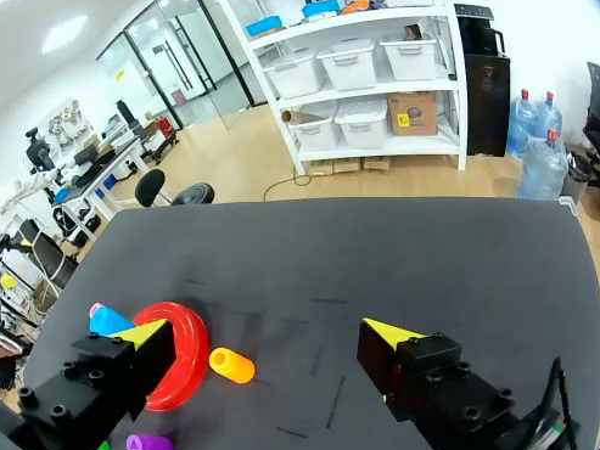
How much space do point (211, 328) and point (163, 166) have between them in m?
3.337

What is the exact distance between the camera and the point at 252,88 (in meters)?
3.151

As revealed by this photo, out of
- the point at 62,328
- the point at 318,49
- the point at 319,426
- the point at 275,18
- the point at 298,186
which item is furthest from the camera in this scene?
the point at 298,186

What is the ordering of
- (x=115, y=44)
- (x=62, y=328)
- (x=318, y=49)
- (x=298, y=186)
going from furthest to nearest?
1. (x=115, y=44)
2. (x=298, y=186)
3. (x=318, y=49)
4. (x=62, y=328)

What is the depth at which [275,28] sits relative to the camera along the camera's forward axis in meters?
1.054

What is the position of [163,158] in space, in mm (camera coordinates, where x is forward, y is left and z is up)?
(3271, 1948, 986)

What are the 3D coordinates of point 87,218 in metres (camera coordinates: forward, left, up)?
(2.423, 2.657, 0.114)

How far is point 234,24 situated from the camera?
107.7cm

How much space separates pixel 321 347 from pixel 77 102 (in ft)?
16.435

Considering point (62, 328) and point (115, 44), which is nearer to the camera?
point (62, 328)

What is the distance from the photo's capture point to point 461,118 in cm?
110.5

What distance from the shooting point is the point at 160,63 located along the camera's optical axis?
3084mm

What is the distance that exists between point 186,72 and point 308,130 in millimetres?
3077

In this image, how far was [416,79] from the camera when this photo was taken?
3.467ft

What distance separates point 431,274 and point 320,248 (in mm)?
156

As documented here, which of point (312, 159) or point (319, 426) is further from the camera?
point (312, 159)

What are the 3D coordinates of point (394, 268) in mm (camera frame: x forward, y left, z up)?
(301, -118, -52)

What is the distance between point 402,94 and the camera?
1.236 metres

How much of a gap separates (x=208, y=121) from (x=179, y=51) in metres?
1.299

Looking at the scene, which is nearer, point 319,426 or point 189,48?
point 319,426

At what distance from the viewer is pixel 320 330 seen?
27.6cm

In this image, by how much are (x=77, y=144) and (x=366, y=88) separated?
4.393m

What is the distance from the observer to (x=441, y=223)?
32.1 cm
